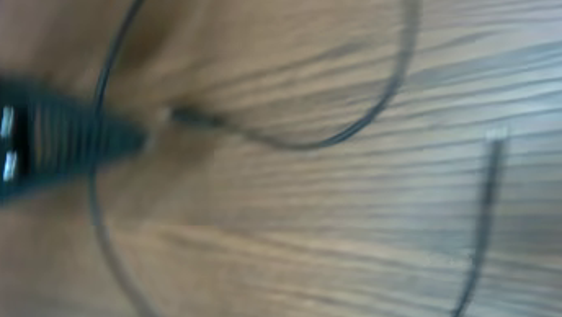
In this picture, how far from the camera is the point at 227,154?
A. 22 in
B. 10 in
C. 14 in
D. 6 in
C
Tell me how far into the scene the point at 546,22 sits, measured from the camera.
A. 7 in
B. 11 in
B
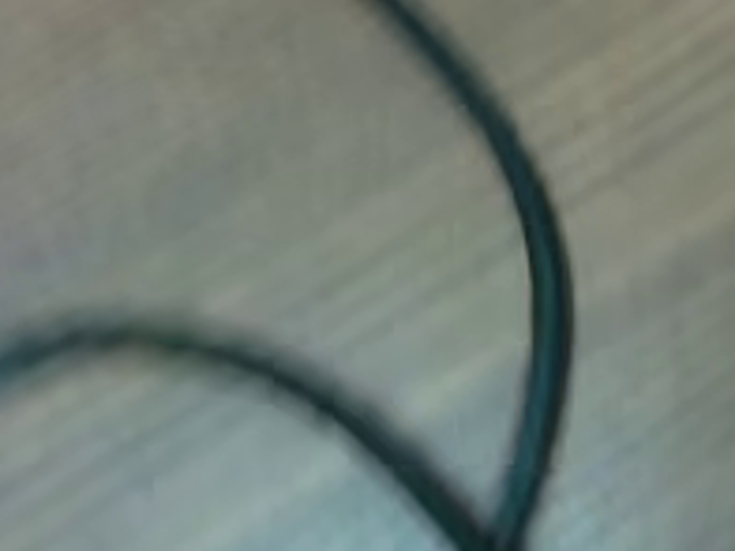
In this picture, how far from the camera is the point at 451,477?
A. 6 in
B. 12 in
A
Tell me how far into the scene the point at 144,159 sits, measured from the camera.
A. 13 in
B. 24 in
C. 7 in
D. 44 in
C
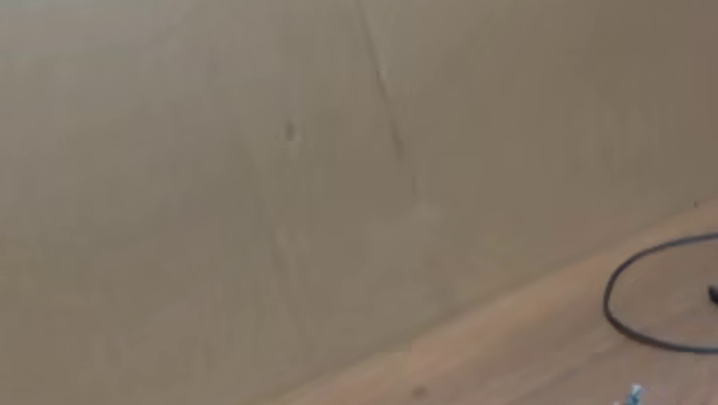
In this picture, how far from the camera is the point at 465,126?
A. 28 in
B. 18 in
A
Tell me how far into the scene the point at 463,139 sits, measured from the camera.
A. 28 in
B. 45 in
A
